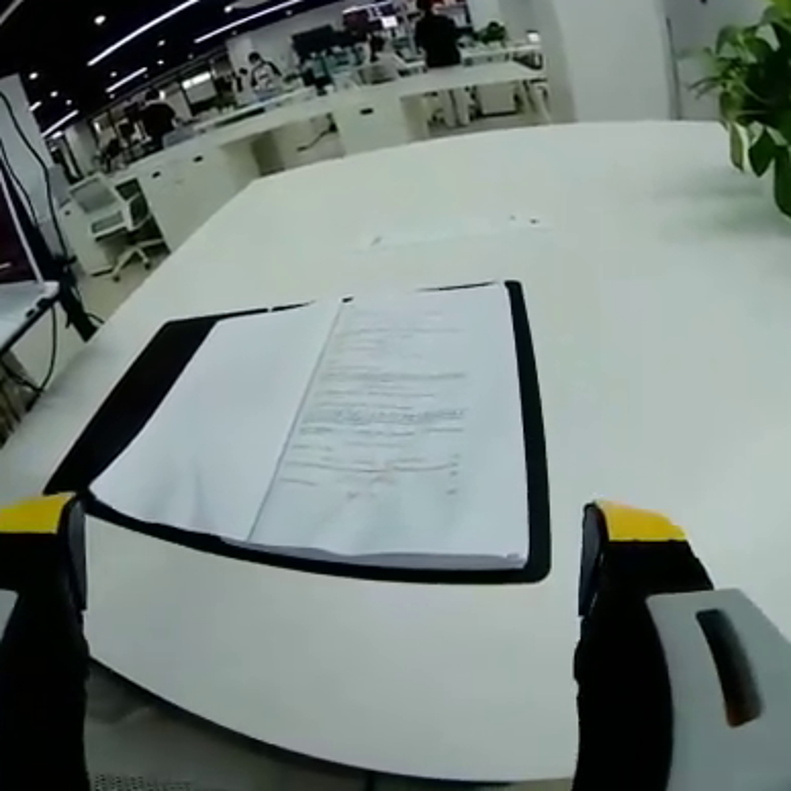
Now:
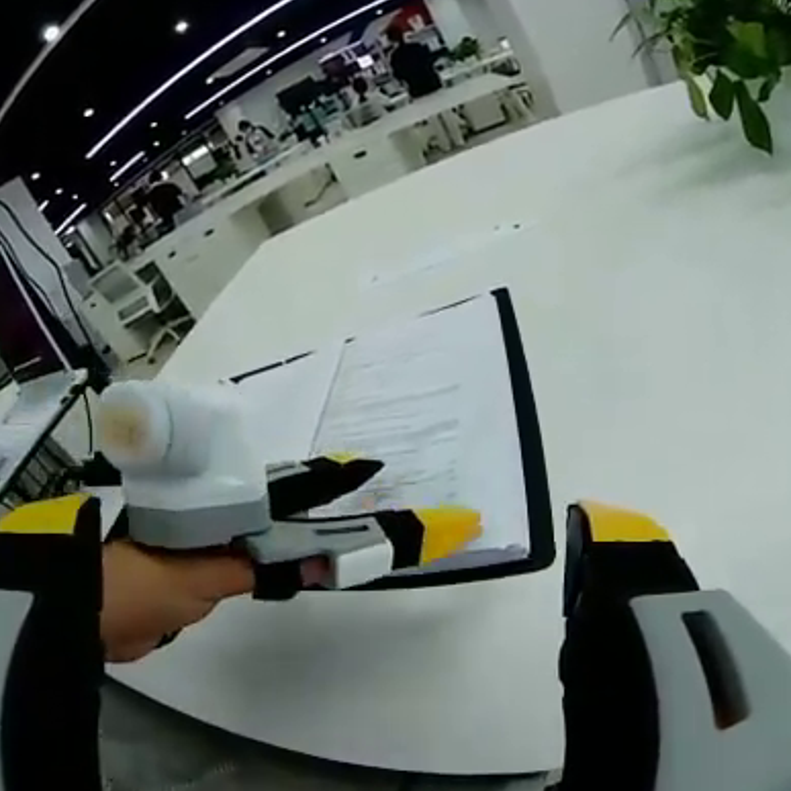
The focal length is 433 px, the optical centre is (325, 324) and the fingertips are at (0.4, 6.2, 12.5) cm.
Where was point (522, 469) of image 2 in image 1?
[525, 475]
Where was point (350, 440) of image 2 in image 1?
[341, 410]
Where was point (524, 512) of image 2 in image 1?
[525, 519]
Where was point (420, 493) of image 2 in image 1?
[417, 483]
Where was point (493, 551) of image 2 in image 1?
[493, 557]
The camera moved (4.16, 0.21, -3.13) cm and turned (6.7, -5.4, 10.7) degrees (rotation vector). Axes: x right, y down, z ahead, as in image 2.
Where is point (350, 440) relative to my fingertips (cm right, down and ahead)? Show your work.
Match in image 1: (341, 410)
Lens distortion: small
Corrected for the turn = (341, 410) rotated by (-6.7, 5.4, -10.7) degrees = (404, 456)
Disparity in x = 404 − 350 = 54 px
Pixels from centre = 404 − 325 = 79 px
Depth = (focal length × move right − pixels from centre × move ahead) / disparity = (433 × 4.16 − 79 × (-3.13)) / 54 = (1801.28 − (-247.27)) / 54 = 2048.55 / 54 = 37.9 cm
Right of the camera ≈ 2.2 cm
Down from the camera ≈ 10.5 cm
Offset = (right, down, depth) − fingertips = (2.2, 10.5, 37.9) − (0.4, 6.2, 12.5) = (1.8, 4.3, 25.4) cm
Would closing now pinch that exact spot? no
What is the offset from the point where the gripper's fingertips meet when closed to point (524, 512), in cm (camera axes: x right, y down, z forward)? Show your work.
Match in image 1: (525, 519)
Lens distortion: too large to triangulate
Depth ≈ 22.7 cm
Right of the camera ≈ 12.1 cm
Down from the camera ≈ 11.5 cm
Offset = (right, down, depth) − fingertips = (12.1, 11.5, 22.7) − (0.4, 6.2, 12.5) = (11.7, 5.3, 10.2) cm
Would closing now pinch that exact spot? no
